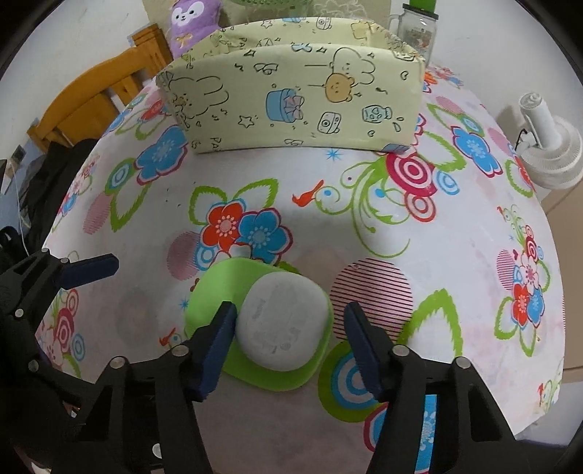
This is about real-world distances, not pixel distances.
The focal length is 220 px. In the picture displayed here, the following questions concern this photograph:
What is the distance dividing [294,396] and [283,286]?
0.237 feet

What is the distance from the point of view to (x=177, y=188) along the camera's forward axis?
0.611ft

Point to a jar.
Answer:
(417, 32)

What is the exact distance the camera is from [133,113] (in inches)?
11.00

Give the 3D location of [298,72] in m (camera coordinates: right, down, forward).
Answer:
(0.006, -0.119, 0.116)

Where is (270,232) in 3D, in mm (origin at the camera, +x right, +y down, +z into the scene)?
(-14, -13, 160)

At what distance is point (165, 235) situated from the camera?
0.551ft

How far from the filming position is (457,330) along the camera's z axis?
0.397ft

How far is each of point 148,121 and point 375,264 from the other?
0.360 metres

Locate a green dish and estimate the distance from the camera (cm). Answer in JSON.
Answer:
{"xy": [226, 288], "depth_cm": 13.9}

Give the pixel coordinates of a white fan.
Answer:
(550, 146)

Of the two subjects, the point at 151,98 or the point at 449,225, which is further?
the point at 151,98

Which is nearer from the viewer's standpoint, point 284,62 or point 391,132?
point 284,62

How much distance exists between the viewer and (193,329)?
130 millimetres

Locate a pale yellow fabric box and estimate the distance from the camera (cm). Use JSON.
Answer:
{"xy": [292, 102], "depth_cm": 14.1}

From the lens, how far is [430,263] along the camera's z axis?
0.142 m

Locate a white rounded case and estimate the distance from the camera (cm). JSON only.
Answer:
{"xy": [284, 321], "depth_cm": 10.6}

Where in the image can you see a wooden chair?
(94, 105)

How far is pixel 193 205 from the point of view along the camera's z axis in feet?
0.580

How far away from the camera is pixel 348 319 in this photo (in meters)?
0.106

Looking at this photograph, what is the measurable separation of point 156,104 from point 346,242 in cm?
38.3

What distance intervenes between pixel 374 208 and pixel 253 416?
0.172m

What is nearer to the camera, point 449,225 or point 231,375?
point 231,375
